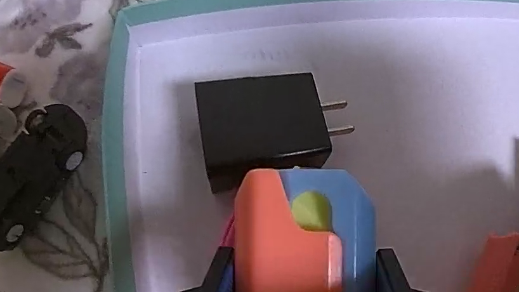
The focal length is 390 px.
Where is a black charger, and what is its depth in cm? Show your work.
Pixel: (262, 134)
Opposite edges: (201, 138), (326, 120)
Apparent size = √((326 - 201)² + (138 - 120)²) = 126 px
Physical size ≈ 5.0 cm
Depth = focal length × physical size / apparent size = 390 × 5.0 / 126 = 15.5 cm
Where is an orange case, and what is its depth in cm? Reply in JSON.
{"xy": [504, 286], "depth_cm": 13.7}
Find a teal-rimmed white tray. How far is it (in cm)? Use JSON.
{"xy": [113, 153], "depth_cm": 14.7}
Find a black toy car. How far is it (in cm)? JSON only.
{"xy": [31, 175], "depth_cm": 14.2}
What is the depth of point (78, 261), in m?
0.154
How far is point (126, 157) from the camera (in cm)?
16.0
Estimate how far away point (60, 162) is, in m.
0.147
